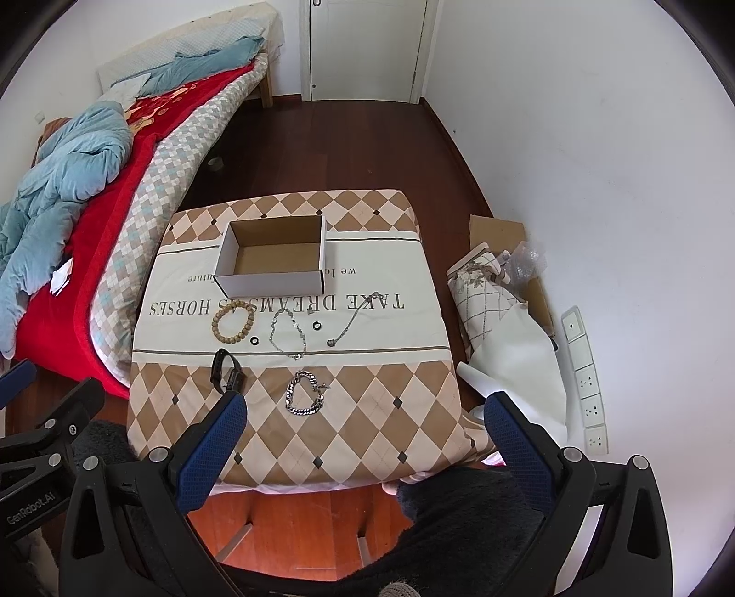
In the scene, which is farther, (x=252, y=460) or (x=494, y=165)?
(x=494, y=165)

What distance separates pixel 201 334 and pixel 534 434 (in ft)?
1.613

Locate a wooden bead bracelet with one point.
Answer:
[233, 323]

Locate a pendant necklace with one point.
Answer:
(353, 318)

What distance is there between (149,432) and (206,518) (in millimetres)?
543

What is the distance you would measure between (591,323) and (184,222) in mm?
1091

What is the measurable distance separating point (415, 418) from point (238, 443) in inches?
10.55

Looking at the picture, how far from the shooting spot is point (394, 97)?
1.797 meters

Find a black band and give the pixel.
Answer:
(225, 371)

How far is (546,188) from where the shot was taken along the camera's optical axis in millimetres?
755

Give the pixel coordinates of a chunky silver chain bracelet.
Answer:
[303, 392]

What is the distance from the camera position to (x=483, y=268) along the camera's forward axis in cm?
82.1

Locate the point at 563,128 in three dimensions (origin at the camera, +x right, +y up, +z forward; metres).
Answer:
(0.628, 0.583, 0.588)

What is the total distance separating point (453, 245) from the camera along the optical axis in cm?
115.4

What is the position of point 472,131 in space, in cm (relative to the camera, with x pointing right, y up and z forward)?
(56.2, 95.7, 120.3)

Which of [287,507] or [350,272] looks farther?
[287,507]

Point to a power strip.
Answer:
(586, 367)

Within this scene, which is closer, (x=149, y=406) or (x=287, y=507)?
(x=149, y=406)

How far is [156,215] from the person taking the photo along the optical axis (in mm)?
564

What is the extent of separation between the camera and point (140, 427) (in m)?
0.341

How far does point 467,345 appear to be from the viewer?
82.0cm

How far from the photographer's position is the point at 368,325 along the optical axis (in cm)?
46.2

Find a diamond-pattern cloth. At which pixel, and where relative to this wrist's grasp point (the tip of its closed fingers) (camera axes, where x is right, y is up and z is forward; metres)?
(367, 432), offset (0.002, -0.137, 0.256)
